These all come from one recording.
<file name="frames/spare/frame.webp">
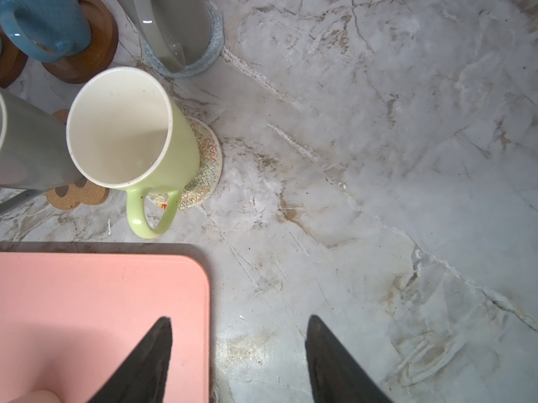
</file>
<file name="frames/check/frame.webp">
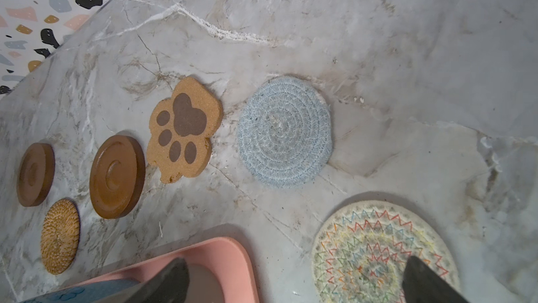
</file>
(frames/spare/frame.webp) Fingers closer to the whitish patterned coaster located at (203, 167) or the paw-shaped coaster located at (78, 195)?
It would be the whitish patterned coaster.
